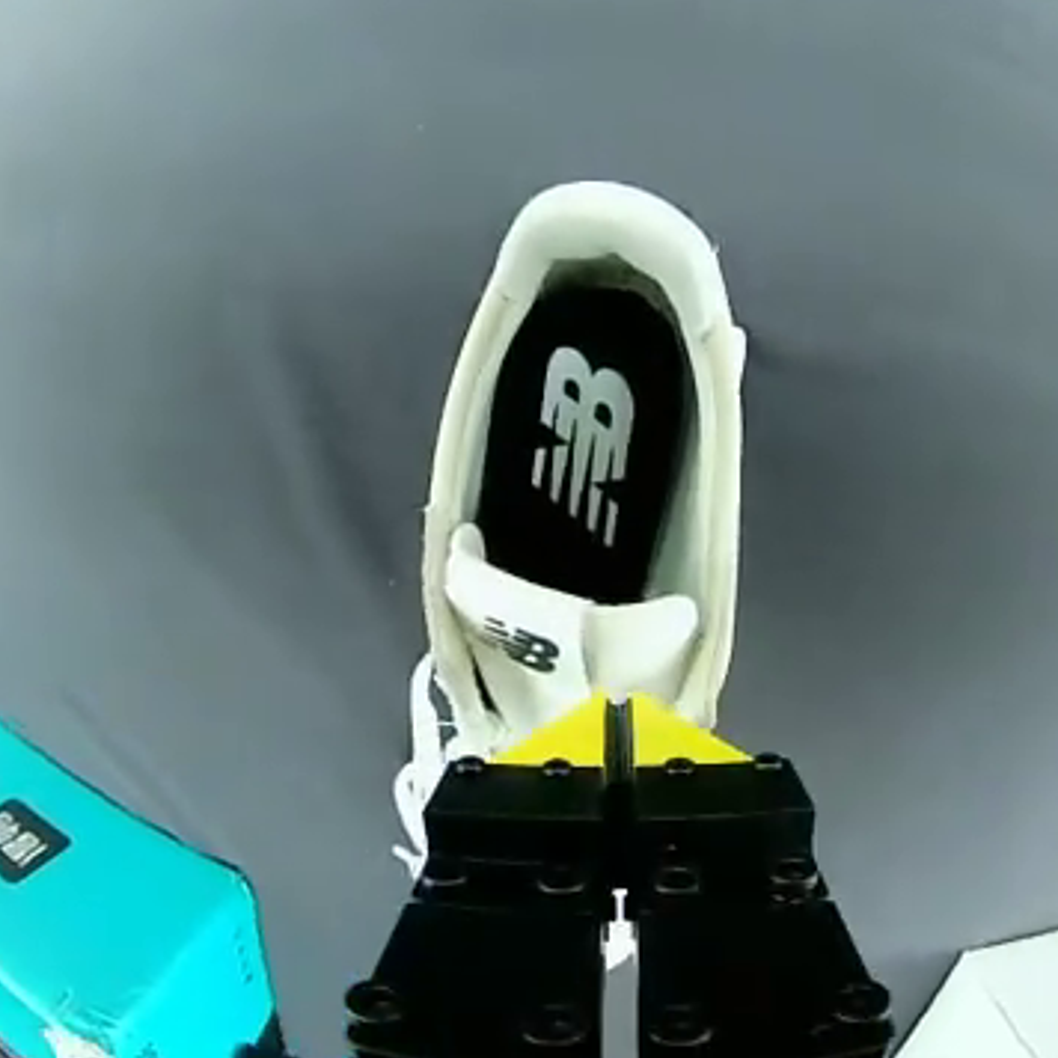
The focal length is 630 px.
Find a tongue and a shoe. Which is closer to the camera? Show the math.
Tongue: pixel (551, 649), depth: about 12.3 cm
Shoe: pixel (583, 485), depth: about 19.6 cm
Comparison: 12.3 < 19.6
Answer: tongue
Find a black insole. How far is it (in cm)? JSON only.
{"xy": [589, 384], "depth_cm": 19.3}
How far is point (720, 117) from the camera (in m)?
0.234
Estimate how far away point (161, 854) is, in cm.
21.6
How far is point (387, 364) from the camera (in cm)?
23.4
